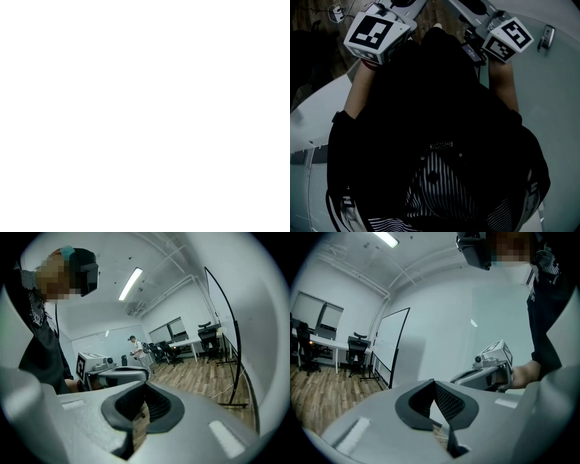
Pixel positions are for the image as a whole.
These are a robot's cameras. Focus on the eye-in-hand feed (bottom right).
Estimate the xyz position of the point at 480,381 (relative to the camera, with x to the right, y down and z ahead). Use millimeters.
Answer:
(77, 58, 97)

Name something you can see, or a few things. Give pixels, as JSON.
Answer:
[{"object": "whiteboard", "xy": [392, 346]}]

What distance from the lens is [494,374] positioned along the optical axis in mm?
99

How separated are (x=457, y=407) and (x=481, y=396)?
0.087 feet

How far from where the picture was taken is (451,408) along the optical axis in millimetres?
66

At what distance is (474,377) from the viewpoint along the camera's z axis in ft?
0.327

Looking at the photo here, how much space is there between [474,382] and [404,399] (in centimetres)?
10.5

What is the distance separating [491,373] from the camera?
9.9 cm

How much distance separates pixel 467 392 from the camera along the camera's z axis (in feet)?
0.221

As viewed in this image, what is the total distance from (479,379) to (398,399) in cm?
11.9

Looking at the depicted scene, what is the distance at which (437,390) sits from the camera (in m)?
0.094

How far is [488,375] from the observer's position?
0.321 feet

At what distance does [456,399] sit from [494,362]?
13.0cm

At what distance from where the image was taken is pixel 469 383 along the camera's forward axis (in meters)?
0.099

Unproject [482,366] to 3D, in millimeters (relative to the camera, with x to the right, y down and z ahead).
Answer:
(121, 46, 150)
